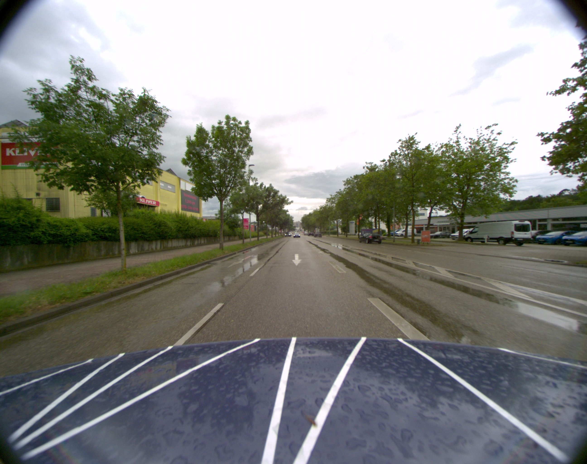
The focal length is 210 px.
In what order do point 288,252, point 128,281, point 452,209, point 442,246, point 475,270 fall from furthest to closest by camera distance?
1. point 452,209
2. point 442,246
3. point 288,252
4. point 475,270
5. point 128,281

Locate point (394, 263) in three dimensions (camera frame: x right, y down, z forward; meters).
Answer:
(4.91, 1.43, 10.14)

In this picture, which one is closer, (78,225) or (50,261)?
(50,261)

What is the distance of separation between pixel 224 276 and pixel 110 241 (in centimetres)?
974

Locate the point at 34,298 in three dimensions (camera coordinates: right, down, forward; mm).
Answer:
(-6129, 1508, 4854)

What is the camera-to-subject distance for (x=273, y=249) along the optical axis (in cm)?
1961

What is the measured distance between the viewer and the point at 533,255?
498 inches

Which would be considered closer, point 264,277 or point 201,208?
point 264,277

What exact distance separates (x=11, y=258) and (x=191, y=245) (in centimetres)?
1403

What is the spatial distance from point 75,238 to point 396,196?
24.3m

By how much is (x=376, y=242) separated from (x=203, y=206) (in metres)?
38.5

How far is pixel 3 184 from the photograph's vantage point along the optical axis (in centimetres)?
1975

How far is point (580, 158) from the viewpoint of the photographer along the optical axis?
8.35 metres

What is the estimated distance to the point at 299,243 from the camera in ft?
86.9

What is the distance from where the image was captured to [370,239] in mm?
25831

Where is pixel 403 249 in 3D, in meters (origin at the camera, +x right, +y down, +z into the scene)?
(9.49, 1.30, 18.03)

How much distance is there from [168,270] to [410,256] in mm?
13142

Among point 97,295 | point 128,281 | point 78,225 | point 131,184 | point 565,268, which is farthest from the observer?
point 78,225

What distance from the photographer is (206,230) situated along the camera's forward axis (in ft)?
80.9

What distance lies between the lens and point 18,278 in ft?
24.7

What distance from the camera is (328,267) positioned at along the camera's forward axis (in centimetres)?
928

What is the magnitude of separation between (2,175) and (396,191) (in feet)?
127

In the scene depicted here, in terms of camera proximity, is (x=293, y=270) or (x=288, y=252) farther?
(x=288, y=252)
